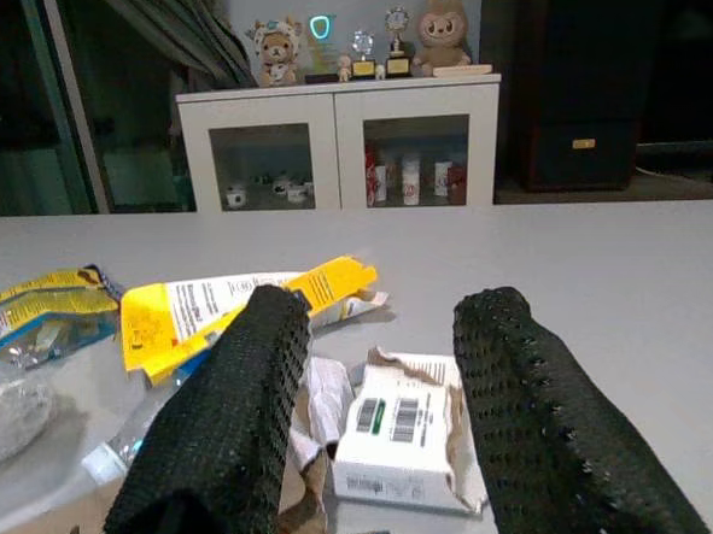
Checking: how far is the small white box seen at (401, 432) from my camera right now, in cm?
~25 centimetres
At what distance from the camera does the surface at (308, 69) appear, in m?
~1.38 metres
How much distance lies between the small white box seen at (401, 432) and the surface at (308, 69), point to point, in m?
~1.31 metres
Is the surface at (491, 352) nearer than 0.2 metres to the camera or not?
Yes
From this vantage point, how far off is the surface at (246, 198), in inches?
~50 inches
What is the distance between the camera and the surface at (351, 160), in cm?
~116 centimetres
